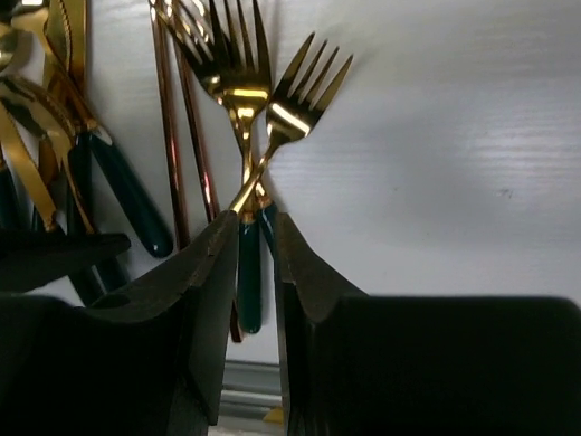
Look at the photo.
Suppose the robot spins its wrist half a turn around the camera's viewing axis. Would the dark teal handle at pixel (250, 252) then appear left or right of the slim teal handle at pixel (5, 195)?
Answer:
Left
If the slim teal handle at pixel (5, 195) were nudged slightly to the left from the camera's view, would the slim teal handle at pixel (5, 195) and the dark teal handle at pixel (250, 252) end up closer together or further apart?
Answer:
Further apart
